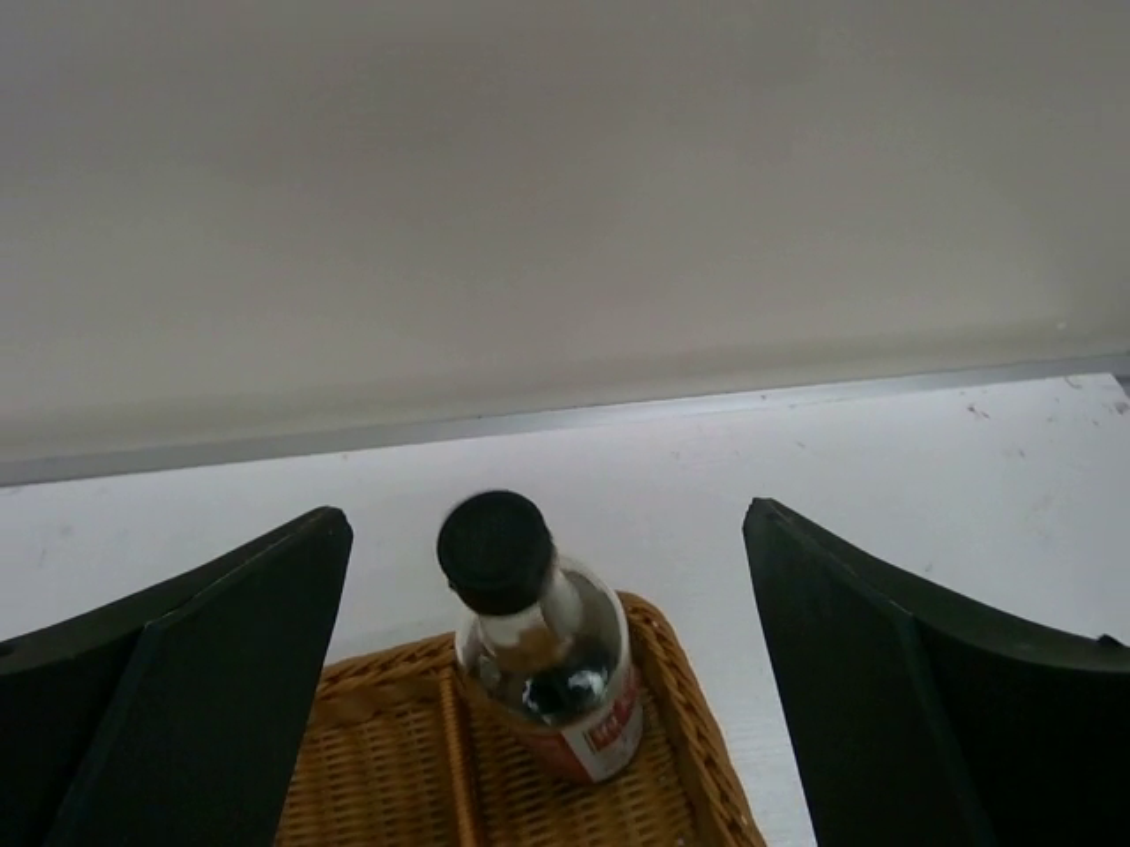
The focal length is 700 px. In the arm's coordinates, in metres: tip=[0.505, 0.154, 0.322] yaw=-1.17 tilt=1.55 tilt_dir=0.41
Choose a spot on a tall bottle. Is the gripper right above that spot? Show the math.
Tall bottle: pixel (542, 648)
Where the gripper would land: (595, 711)
Offset right in the image ≈ -0.014 m
Offset up in the image ≈ 0.009 m
Image right, in the arm's axes = (cos(yaw), sin(yaw)) = (cos(-1.17), sin(-1.17)) = (0.390, -0.921)
Image up, in the arm's axes = (-sin(yaw), cos(yaw)) = (0.921, 0.390)
Move = offset right * image right + offset up * image up = -0.014 * (0.390, -0.921) + 0.009 * (0.921, 0.390) = (0.003, 0.016) m
Target = tip + move = (0.505, 0.154) + (0.003, 0.016) = (0.508, 0.170) m
Length of the move = sqrt(0.003^2 + 0.016^2) = 0.016 m
Lined up (within 0.02 m)? 0.016 < 0.02, so yes
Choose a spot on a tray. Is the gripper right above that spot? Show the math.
Tray: pixel (406, 766)
Where the gripper would land: (595, 711)
Offset right in the image ≈ -0.118 m
Offset up in the image ≈ 0.019 m (measured in the arm's xy plane; from this camera angle, the point appears below the landing spot)
Image right, in the arm's axes = (cos(yaw), sin(yaw)) = (cos(-1.17), sin(-1.17)) = (0.390, -0.921)
Image up, in the arm's axes = (-sin(yaw), cos(yaw)) = (0.921, 0.390)
Move = offset right * image right + offset up * image up = -0.118 * (0.390, -0.921) + 0.019 * (0.921, 0.390) = (-0.029, 0.116) m
Target = tip + move = (0.505, 0.154) + (-0.029, 0.116) = (0.476, 0.270) m
Length of the move = sqrt((-0.029)^2 + 0.116^2) = 0.120 m
Lined up (within 0.02 m)? 0.120 >= 0.02, so no
